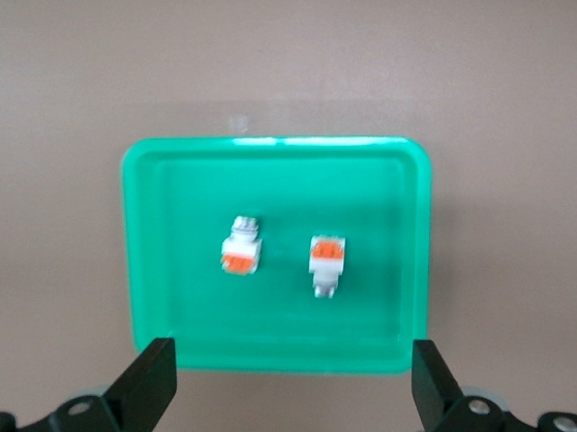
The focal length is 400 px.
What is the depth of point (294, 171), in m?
0.449
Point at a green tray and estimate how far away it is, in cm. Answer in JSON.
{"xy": [152, 253], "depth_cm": 45.9}
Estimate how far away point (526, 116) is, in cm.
42.7
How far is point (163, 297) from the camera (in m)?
0.476
